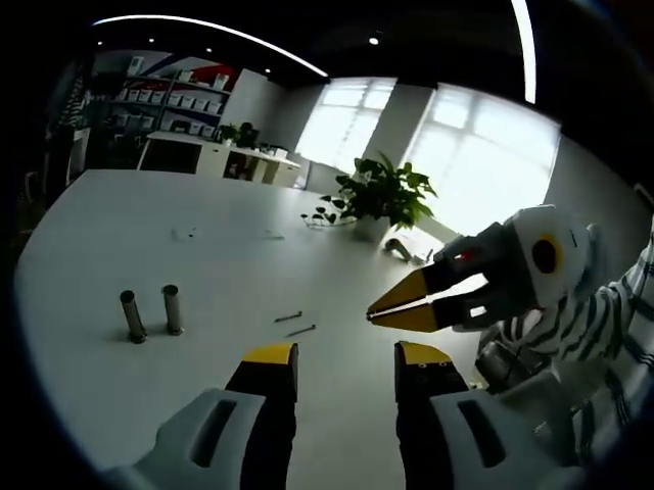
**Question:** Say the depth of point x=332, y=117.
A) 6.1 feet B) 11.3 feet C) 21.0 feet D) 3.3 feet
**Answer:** B) 11.3 feet

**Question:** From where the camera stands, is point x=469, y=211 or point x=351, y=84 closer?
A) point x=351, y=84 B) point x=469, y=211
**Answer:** B) point x=469, y=211

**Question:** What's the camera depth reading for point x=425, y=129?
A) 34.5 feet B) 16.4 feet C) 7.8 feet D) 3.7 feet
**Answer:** C) 7.8 feet

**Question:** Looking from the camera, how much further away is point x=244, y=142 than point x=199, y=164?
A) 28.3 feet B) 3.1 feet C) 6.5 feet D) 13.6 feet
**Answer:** B) 3.1 feet

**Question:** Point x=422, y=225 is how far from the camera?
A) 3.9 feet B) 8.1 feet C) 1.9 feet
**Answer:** B) 8.1 feet

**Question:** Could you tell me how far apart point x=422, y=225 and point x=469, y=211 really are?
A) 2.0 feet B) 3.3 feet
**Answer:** A) 2.0 feet

